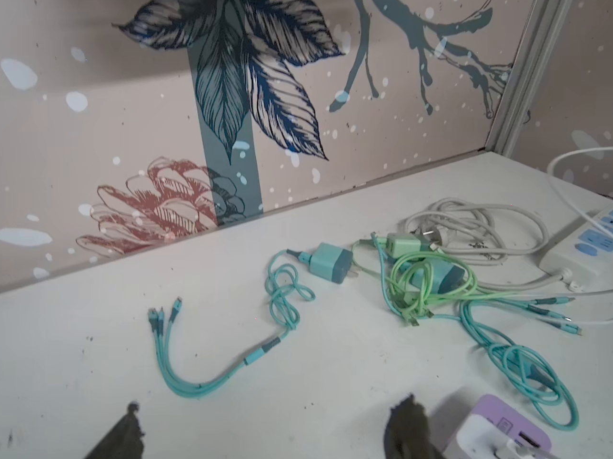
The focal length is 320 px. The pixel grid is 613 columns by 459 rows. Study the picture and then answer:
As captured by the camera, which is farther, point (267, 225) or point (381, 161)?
point (381, 161)

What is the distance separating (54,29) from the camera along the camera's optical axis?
0.338 meters

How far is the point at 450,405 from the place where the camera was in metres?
0.310

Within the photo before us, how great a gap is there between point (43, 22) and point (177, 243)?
0.977 ft

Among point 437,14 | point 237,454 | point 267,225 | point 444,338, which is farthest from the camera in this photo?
point 437,14

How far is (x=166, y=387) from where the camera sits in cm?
29.9

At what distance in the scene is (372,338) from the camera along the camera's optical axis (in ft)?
1.189

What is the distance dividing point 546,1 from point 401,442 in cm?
82.6

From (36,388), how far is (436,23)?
754mm

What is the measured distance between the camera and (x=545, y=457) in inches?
10.45

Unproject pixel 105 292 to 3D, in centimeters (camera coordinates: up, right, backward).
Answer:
(-7.9, -26.9, -39.0)

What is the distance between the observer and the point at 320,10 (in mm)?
491

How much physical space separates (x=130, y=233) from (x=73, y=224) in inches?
3.19

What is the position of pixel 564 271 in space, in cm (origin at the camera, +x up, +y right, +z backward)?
(-4.9, 30.6, -43.7)

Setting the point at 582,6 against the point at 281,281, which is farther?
the point at 582,6

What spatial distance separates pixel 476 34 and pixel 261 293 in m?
0.596

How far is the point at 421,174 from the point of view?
0.670 meters

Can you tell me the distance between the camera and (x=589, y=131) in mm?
676

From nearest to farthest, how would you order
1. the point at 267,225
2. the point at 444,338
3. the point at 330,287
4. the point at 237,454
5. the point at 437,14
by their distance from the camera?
the point at 237,454
the point at 444,338
the point at 330,287
the point at 267,225
the point at 437,14

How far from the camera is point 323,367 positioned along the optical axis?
33.0cm

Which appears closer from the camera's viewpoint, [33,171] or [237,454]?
[237,454]

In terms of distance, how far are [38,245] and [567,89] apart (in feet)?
3.116

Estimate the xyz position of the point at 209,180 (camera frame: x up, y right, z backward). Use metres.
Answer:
(0.076, -0.162, -0.516)
